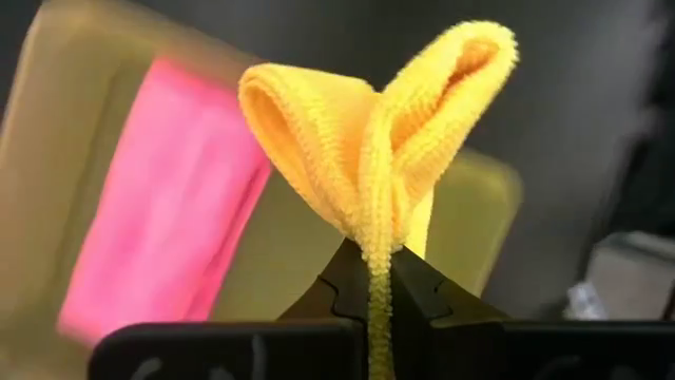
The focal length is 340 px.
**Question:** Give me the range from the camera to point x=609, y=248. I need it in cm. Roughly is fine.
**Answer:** Depth: 32 centimetres.

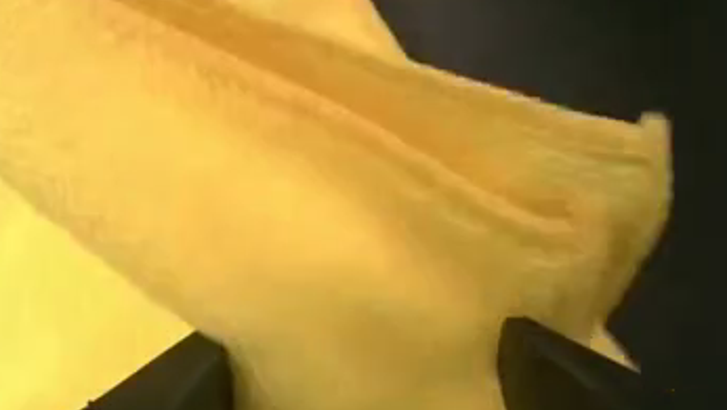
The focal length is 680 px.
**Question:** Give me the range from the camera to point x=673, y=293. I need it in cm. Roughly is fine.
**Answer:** Depth: 14 centimetres.

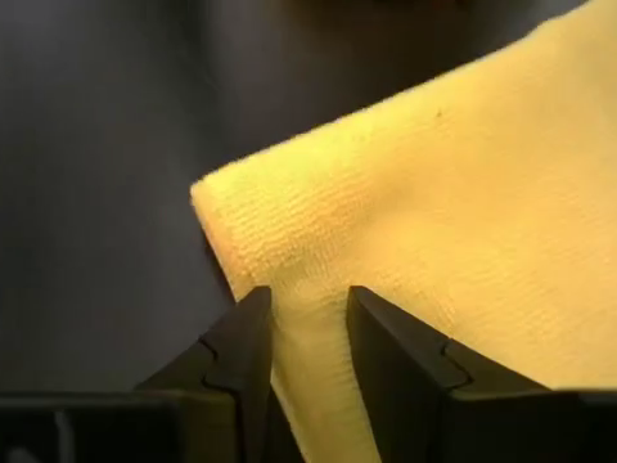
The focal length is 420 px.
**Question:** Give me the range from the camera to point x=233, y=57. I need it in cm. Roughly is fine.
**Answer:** Depth: 17 centimetres.

